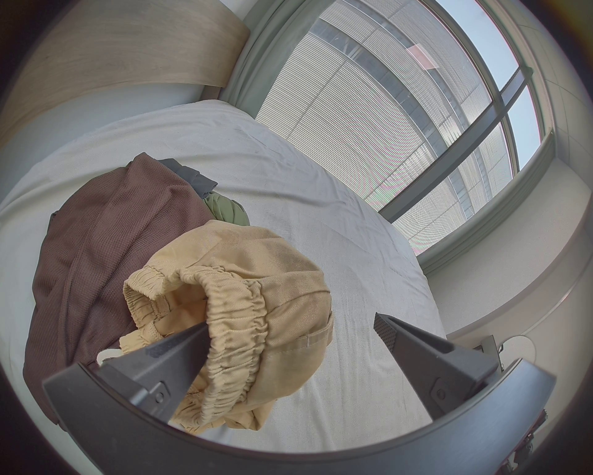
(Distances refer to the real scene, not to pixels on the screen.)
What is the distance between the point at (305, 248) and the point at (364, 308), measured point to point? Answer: 0.230 meters.
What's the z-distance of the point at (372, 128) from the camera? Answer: 0.939 meters.
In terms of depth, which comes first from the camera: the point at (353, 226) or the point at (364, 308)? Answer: The point at (364, 308).
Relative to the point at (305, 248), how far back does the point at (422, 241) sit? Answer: 1.069 meters.
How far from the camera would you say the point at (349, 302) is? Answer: 0.372 meters.
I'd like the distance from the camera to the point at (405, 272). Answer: 0.778 meters.
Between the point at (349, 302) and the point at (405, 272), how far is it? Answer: 0.628 meters.
